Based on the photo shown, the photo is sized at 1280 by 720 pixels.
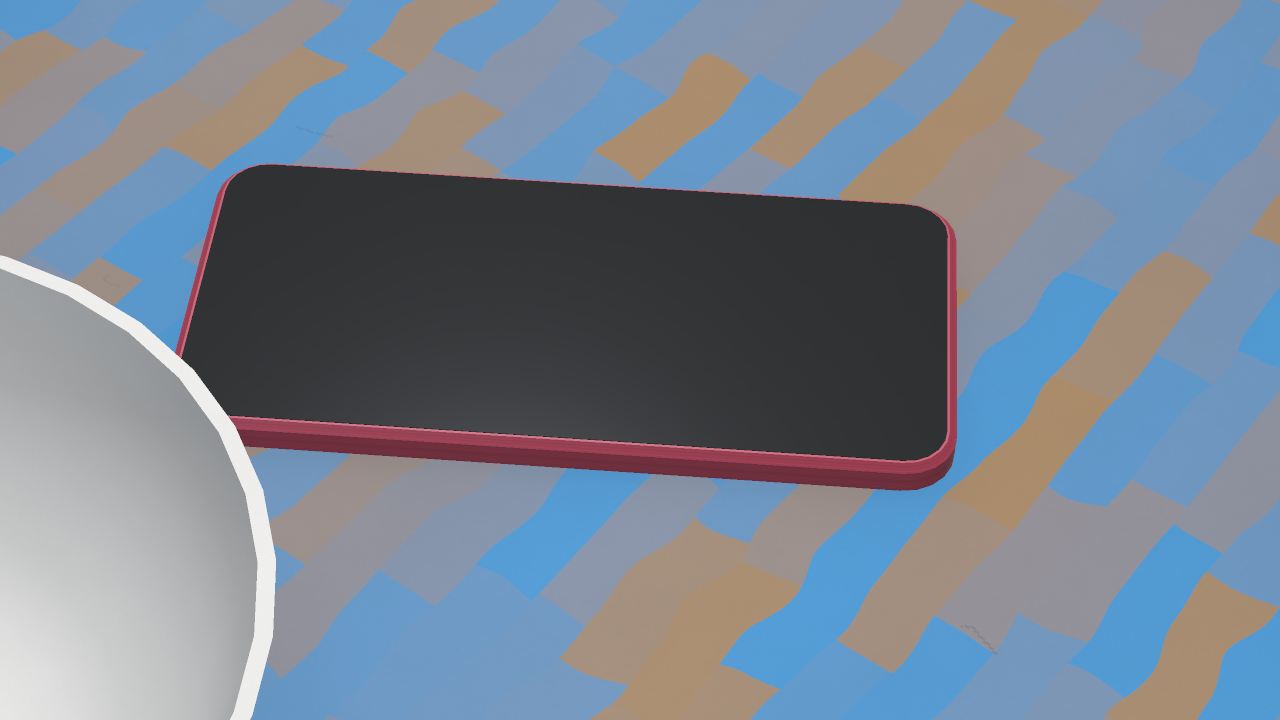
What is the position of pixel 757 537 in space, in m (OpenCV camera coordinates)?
(0.022, 0.034, 0.515)

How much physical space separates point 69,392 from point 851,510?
5.86 inches

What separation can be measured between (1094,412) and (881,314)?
47 mm

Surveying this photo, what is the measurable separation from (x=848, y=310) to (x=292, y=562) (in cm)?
12.3

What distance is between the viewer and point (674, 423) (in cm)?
52.3

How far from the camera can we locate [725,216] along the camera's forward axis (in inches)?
22.14

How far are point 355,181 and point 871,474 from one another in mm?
130

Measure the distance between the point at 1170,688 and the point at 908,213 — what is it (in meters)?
0.122

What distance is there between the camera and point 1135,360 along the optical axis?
547 millimetres

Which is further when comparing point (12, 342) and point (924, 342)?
point (924, 342)

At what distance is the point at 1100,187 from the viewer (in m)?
0.582

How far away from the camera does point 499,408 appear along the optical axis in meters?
0.525

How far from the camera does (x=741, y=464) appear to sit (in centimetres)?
51.9

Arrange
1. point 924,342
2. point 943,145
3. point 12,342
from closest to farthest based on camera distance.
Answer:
1. point 12,342
2. point 924,342
3. point 943,145

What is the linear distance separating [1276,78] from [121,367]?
0.275 m

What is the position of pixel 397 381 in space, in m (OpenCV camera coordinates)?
(-0.048, 0.004, 0.530)

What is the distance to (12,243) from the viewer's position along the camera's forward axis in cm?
56.6

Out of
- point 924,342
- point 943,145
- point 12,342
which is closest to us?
point 12,342

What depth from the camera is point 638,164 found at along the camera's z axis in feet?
1.918

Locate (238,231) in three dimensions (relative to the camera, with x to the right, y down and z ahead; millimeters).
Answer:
(-83, -26, 557)

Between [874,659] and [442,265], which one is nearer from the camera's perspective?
[874,659]

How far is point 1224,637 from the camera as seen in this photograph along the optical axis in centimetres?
50.0
